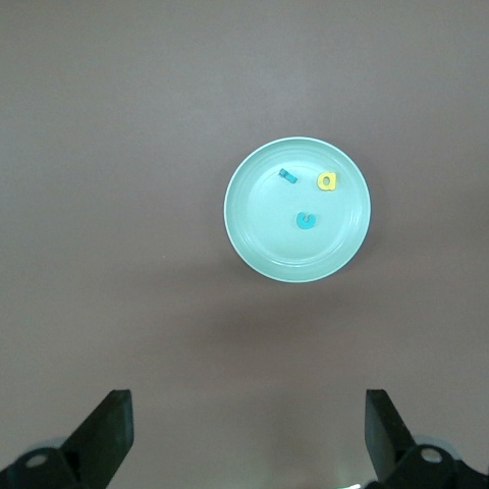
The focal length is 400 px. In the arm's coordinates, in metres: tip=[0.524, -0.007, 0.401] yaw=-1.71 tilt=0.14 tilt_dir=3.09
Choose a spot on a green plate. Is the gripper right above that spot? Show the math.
Green plate: at (252, 229)
Where the gripper would land: (264, 227)
Error right in the picture ≈ -0.017 m
Error up in the picture ≈ -0.002 m
Picture right, in the arm's axes = (cos(yaw), sin(yaw)) = (cos(-1.71), sin(-1.71)) = (-0.139, -0.990)
Picture up, in the arm's axes = (-sin(yaw), cos(yaw)) = (0.990, -0.139)
Move = error right × picture right + error up × picture up = -0.017 × (-0.139, -0.990) + (-0.002) × (0.990, -0.139) = (0.000, 0.017) m
Goal = tip + move = (0.524, -0.007) + (0.000, 0.017) = (0.524, 0.010) m
Length of the move = √(0.000² + 0.017²) = 0.017 m
Lined up (within 0.02 m)? 0.017 < 0.02, so yes
